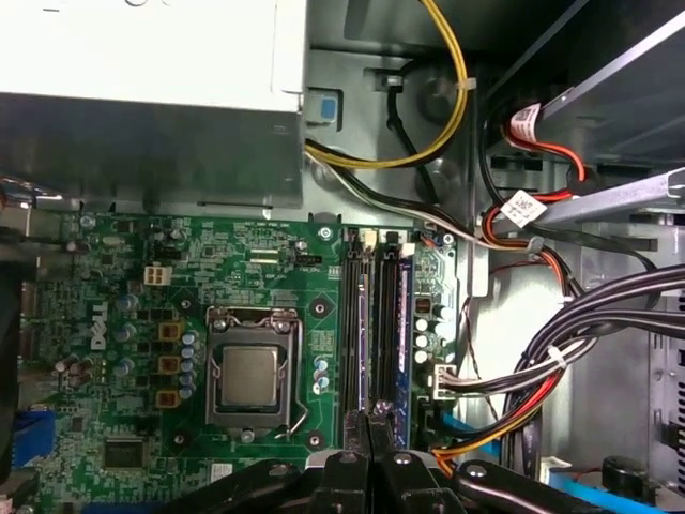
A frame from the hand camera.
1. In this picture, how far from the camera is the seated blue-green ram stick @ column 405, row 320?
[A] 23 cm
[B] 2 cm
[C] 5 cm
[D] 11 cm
[A] 23 cm
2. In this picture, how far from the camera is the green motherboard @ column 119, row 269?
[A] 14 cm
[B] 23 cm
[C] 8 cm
[B] 23 cm
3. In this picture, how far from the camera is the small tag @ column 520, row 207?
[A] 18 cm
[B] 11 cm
[A] 18 cm
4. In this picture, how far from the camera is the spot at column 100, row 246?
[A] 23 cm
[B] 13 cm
[A] 23 cm
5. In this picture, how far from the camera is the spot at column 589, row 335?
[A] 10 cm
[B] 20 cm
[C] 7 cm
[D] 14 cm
[B] 20 cm
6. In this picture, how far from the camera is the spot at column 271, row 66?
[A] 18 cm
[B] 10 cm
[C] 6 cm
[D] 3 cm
[B] 10 cm
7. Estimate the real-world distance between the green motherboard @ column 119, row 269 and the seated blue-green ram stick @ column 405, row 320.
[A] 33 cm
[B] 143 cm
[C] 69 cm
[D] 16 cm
[D] 16 cm
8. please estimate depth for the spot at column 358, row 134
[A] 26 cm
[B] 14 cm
[A] 26 cm
